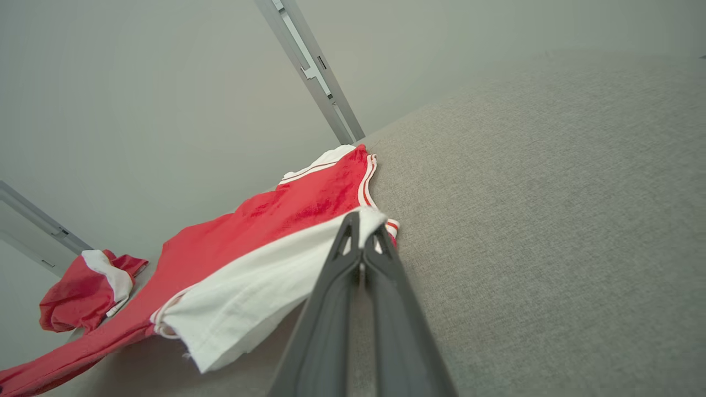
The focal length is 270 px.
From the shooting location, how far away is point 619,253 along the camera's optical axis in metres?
0.163

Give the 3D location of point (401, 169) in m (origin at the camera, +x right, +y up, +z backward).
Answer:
(0.060, 0.036, -0.335)

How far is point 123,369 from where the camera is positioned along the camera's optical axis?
30.8 cm

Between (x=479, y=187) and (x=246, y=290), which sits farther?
(x=479, y=187)

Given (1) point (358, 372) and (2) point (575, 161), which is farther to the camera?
(2) point (575, 161)

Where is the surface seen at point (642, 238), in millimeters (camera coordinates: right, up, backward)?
(180, -25, -162)

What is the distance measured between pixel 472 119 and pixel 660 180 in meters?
0.200

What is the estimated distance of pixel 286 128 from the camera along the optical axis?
31.31 inches

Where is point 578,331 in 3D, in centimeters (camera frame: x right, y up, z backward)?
(12.7, -7.5, -14.9)

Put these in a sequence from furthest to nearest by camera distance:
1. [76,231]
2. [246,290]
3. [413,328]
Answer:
1. [76,231]
2. [246,290]
3. [413,328]

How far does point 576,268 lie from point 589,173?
3.46 inches

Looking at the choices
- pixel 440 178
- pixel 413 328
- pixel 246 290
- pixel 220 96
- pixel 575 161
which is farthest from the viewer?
pixel 220 96

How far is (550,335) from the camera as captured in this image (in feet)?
0.506

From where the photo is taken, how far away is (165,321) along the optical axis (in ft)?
0.488

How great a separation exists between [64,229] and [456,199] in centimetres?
127.6

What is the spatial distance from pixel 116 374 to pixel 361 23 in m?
0.797

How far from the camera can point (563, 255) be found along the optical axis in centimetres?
17.8

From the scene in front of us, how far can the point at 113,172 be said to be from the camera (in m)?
0.814

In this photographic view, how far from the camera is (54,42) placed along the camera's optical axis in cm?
63.1

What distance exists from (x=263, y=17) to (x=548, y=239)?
2.454 feet

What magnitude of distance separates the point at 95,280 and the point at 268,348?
16.94 inches

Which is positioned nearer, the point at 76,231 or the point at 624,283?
the point at 624,283

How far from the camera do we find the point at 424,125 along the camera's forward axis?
403 millimetres
